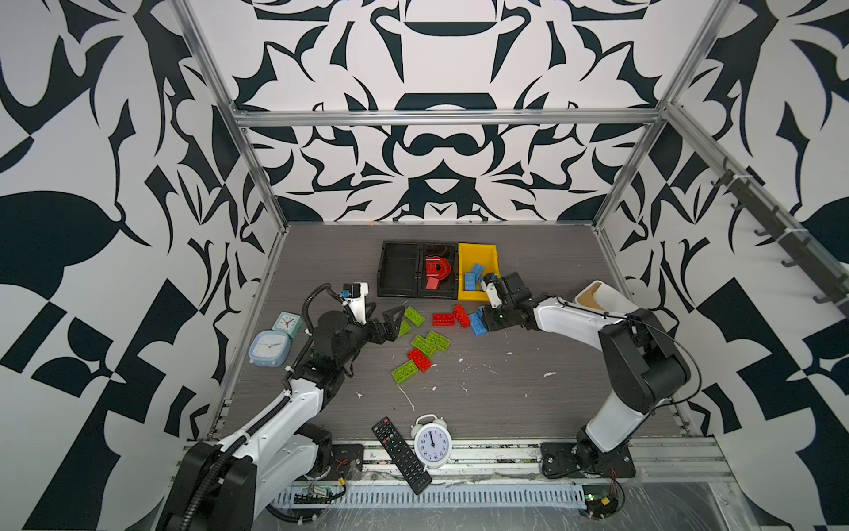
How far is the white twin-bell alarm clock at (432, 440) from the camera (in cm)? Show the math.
Actual size ≈ 8.8 cm
Endpoints: (413, 445), (451, 435)
Size in the image = √((451 - 413)² + (445 - 435)²) = 39 px
Focal length ≈ 340 px
Depth = focal length · actual size / size in the image = 340 · 8.8 / 39 = 76.7 cm
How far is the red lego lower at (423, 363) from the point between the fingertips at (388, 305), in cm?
19.3
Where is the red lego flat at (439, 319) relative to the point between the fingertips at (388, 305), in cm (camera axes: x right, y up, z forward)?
13.3, -6.1, 15.0
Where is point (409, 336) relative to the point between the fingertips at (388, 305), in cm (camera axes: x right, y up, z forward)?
4.7, -10.2, 11.5
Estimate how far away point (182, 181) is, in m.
0.778
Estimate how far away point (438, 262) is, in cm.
111.2
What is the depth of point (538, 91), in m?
0.909
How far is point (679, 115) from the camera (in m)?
0.874
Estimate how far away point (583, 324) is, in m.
0.570
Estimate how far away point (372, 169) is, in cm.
111.7
